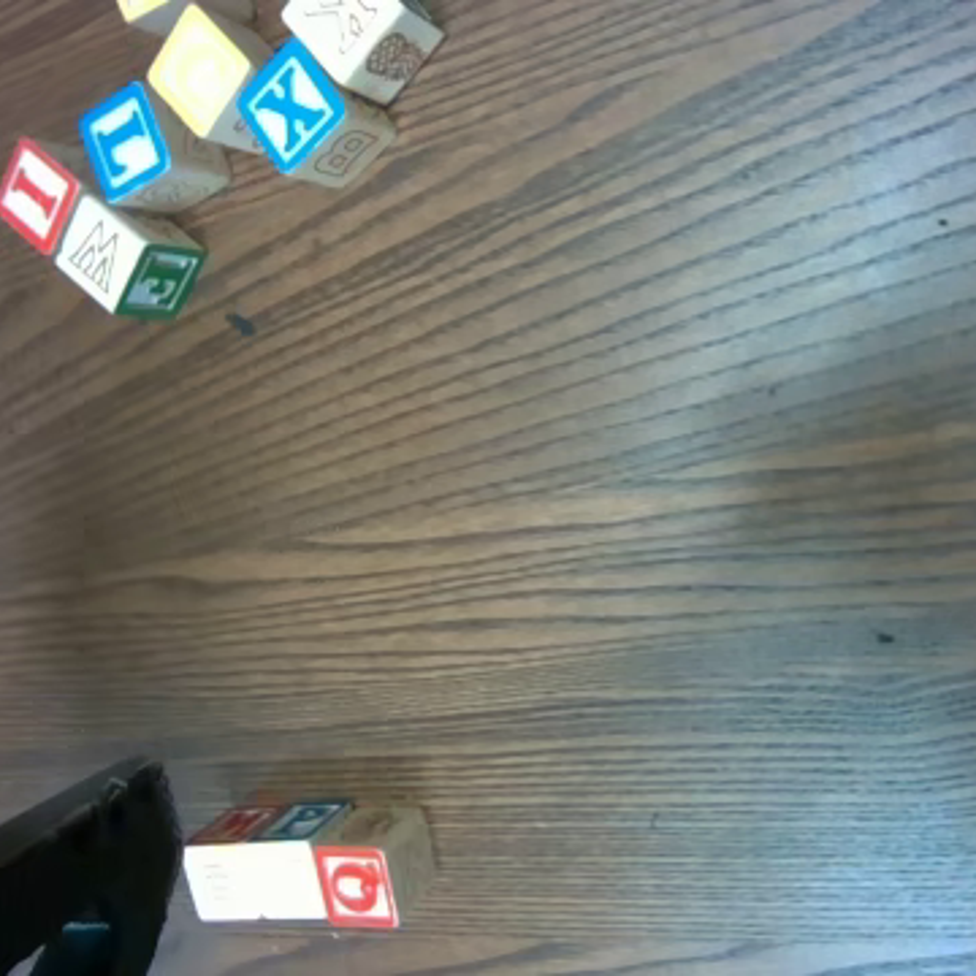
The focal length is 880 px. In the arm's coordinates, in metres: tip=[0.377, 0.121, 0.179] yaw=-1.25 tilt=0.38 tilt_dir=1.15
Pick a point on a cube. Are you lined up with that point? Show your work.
Cube: at (323, 134)
Spot straight below the gripper: (772, 499)
Error right in the picture ≈ -0.136 m
Error up in the picture ≈ 0.108 m
Picture right, in the arm's axes = (cos(yaw), sin(yaw)) = (cos(-1.25), sin(-1.25)) = (0.315, -0.949)
Picture up, in the arm's axes = (-sin(yaw), cos(yaw)) = (0.949, 0.315)
Move = error right * picture right + error up * picture up = -0.136 * (0.315, -0.949) + 0.108 * (0.949, 0.315) = (0.060, 0.163) m
New position = tip + move = (0.377, 0.121) + (0.060, 0.163) = (0.437, 0.284) m
Distance to move = sqrt(0.060^2 + 0.163^2) = 0.174 m
Lined up (within 0.02 m)? 0.174 >= 0.02, so no
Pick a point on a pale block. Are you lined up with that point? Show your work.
Pale block: at (210, 58)
Spot straight below the gripper: (772, 499)
Error right in the picture ≈ -0.176 m
Error up in the picture ≈ 0.133 m
Picture right, in the arm's axes = (cos(yaw), sin(yaw)) = (cos(-1.25), sin(-1.25)) = (0.315, -0.949)
Picture up, in the arm's axes = (-sin(yaw), cos(yaw)) = (0.949, 0.315)
Move = error right * picture right + error up * picture up = -0.176 * (0.315, -0.949) + 0.133 * (0.949, 0.315) = (0.071, 0.209) m
New position = tip + move = (0.377, 0.121) + (0.071, 0.209) = (0.448, 0.330) m
Distance to move = sqrt(0.071^2 + 0.209^2) = 0.221 m
Lined up (within 0.02 m)? 0.221 >= 0.02, so no
